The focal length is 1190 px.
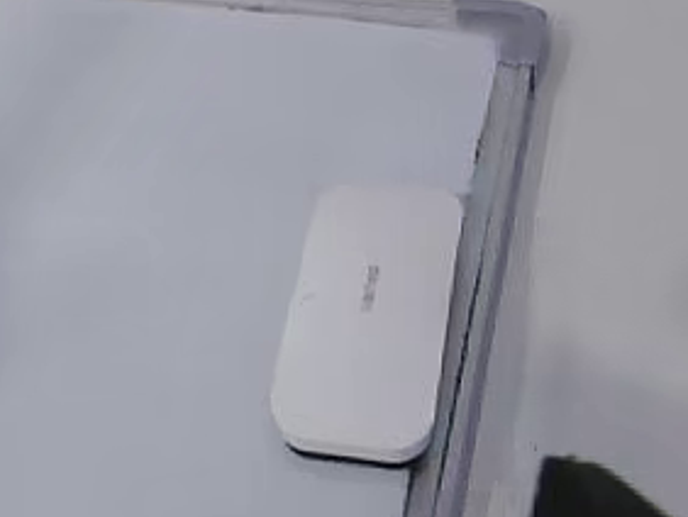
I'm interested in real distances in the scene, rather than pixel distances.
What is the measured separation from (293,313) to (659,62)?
0.809 feet

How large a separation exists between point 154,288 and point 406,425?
0.457 ft

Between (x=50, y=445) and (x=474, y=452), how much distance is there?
0.166 metres

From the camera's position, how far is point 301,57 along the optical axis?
1.987ft

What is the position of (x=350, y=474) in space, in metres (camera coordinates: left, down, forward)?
(-0.002, 0.081, 0.451)

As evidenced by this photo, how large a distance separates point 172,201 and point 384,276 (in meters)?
0.123

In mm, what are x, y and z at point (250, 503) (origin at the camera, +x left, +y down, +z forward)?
(35, 92, 443)

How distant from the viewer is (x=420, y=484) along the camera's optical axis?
1.462 ft

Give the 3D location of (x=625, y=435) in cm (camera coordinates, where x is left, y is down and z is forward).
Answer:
(-10.6, 6.7, 46.7)

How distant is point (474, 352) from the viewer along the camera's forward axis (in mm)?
484

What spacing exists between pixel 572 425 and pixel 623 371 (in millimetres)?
33

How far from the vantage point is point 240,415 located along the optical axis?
1.540 ft

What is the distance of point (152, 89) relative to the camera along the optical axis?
0.596 m

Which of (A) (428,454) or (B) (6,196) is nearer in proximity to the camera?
(A) (428,454)

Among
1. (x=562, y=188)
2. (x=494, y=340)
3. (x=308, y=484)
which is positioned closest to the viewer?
(x=308, y=484)

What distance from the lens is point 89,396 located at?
47.7 cm

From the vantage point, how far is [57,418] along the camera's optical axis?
0.471 m

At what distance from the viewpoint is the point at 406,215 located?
0.497 m

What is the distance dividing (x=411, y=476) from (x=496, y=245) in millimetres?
121

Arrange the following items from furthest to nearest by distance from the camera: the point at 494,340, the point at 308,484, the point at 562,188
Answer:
1. the point at 562,188
2. the point at 494,340
3. the point at 308,484

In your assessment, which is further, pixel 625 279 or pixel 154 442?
pixel 625 279

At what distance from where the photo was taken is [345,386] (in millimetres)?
443

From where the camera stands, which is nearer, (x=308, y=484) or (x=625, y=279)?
(x=308, y=484)
